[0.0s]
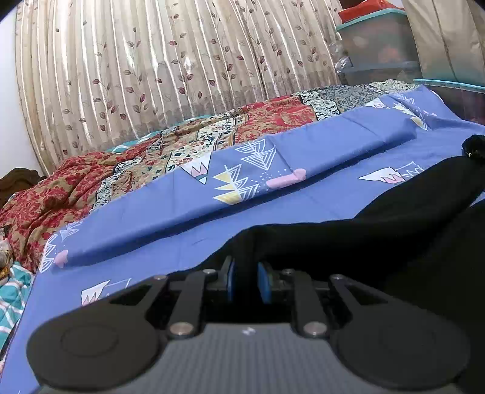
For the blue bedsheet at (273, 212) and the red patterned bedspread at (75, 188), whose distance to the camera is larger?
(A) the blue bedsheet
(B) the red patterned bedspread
(B)
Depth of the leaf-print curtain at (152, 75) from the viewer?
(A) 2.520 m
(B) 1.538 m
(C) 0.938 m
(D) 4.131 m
(C)
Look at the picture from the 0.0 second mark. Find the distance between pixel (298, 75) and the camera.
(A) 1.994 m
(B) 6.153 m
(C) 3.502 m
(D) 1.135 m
(D)
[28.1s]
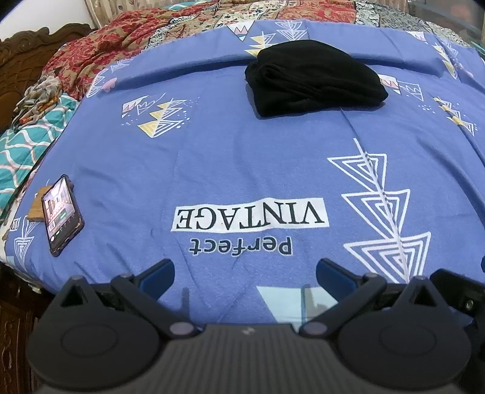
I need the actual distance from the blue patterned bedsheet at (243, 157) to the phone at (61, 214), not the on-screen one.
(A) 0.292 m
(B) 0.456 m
(A)
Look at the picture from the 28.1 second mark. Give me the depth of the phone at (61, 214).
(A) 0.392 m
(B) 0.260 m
(B)
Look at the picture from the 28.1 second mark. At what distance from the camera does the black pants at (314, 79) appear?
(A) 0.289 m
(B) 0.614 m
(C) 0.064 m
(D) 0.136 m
(A)
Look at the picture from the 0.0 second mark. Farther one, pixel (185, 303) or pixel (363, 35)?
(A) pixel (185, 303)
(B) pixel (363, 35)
(B)
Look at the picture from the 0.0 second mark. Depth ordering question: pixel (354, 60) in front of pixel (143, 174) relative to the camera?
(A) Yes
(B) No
(B)
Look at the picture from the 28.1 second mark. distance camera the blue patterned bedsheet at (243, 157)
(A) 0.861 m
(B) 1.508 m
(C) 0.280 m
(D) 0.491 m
(C)
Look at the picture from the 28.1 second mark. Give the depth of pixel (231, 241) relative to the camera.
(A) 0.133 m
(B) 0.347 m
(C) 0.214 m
(C)
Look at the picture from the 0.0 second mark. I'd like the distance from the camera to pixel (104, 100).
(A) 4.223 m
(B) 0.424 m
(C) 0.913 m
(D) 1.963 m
(C)
